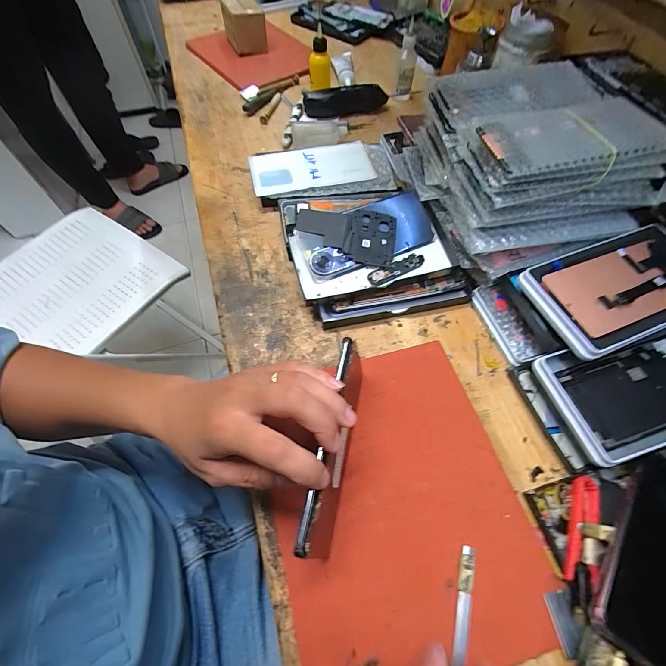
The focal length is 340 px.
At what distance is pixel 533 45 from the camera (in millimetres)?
442

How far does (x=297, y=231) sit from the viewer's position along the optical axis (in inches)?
15.00

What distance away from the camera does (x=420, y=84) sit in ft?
1.851

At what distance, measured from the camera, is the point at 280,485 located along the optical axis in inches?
9.04

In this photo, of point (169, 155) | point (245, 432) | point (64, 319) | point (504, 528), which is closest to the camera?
point (245, 432)

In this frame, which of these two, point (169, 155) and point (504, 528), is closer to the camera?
point (504, 528)

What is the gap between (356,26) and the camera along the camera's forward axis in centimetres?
64.3

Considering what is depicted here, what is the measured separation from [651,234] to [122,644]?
0.591 m

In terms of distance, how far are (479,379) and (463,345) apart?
39 mm

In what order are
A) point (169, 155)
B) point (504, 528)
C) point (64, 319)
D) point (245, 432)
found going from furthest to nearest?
point (169, 155) > point (64, 319) > point (504, 528) > point (245, 432)

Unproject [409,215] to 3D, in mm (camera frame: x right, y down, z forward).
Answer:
(89, -138, 399)

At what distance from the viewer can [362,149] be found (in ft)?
1.551

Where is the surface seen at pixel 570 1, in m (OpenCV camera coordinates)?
(0.306, -0.428, 0.438)

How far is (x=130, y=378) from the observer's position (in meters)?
0.306

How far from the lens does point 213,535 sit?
39.7cm

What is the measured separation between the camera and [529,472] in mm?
301

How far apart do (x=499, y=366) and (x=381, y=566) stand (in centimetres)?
21.7

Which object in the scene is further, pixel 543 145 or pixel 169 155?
pixel 169 155

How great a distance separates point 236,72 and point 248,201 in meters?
0.382

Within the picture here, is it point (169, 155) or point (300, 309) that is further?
point (169, 155)

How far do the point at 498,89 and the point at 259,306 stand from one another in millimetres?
334

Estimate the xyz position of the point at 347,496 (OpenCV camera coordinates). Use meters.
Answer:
(0.013, 0.138, 0.287)

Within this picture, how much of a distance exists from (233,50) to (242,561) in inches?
32.63
